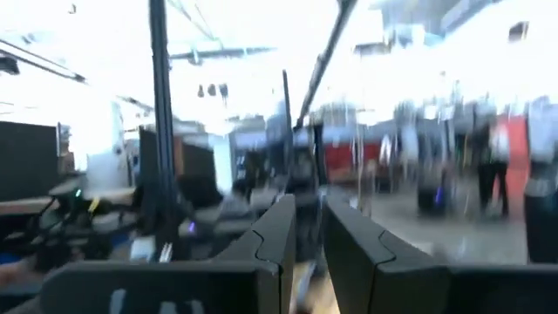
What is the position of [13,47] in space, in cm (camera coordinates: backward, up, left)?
(-331.3, 130.9, 326.4)

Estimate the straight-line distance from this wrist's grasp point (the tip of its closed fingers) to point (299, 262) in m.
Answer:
0.673

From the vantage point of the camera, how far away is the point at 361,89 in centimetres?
425.8

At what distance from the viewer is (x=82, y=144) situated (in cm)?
362.2

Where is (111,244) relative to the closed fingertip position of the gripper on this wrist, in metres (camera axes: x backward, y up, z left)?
(-0.682, -0.229, 0.511)

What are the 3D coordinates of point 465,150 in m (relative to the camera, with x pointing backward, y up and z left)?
(-4.034, 0.102, -2.567)

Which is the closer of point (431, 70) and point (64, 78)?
point (64, 78)

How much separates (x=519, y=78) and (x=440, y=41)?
1096 mm

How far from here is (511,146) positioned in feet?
12.125

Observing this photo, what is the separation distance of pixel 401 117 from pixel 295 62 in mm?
1795

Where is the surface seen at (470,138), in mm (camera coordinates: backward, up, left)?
(-3978, 275, -2607)

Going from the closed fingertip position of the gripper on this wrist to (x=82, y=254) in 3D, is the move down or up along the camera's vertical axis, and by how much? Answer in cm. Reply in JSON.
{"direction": "down", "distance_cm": 22.1}

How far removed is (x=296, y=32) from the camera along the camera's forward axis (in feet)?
12.489

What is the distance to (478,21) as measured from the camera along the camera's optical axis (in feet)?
12.149

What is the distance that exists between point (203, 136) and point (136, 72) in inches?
49.56

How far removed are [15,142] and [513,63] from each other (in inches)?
215.74

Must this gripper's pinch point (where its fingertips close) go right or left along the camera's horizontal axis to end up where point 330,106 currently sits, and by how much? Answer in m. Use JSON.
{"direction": "right", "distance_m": 0.658}

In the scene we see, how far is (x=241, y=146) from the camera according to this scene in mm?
4012

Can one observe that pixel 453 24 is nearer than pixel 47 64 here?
No

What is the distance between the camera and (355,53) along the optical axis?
4.187m

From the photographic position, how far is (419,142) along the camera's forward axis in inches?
166.91

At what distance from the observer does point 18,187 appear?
2.256 metres

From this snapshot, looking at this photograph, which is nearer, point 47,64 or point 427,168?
point 47,64

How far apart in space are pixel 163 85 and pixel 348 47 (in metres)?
3.953

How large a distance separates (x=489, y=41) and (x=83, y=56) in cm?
536.7
